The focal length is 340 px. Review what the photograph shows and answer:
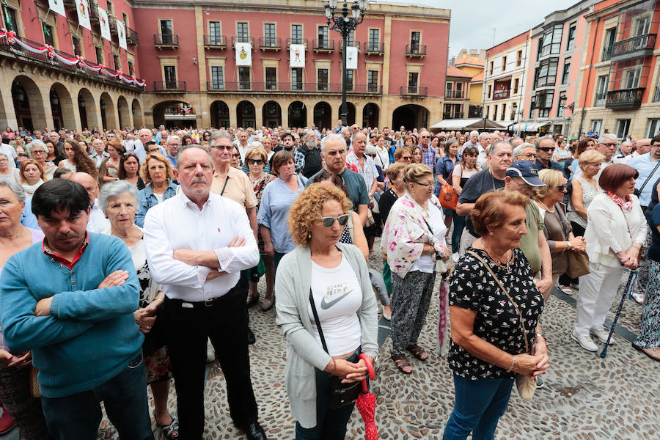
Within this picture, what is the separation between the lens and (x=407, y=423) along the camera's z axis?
8.38 ft

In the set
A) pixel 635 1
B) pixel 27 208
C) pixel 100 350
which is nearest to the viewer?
pixel 100 350

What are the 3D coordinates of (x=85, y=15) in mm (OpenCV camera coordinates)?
(-14548, -12193, 20031)

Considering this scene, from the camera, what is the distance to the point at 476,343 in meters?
1.80

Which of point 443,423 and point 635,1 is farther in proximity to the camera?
point 635,1

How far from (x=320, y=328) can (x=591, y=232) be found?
3.20 m

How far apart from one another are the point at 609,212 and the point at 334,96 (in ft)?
99.6

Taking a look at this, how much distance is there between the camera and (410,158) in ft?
17.6

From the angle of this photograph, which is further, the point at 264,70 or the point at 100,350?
the point at 264,70

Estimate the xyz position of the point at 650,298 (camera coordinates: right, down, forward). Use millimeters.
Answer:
(3227, 785, 3387)

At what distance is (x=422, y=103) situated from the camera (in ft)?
108

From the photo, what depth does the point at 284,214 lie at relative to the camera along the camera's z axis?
3492 mm

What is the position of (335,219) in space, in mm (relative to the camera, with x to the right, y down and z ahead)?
(29, -2, 1800)

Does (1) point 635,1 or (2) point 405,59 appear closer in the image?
(1) point 635,1

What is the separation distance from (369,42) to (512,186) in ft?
107

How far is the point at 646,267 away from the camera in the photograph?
4.38m

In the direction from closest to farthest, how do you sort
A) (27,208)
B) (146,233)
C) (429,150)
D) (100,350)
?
(100,350) < (146,233) < (27,208) < (429,150)

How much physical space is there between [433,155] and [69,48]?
936 inches

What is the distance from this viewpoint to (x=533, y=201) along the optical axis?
2941mm

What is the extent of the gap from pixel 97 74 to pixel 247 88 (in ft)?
38.7

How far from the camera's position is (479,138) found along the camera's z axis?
9625 mm

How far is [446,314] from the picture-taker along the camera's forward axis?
318cm

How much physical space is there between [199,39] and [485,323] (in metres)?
34.0
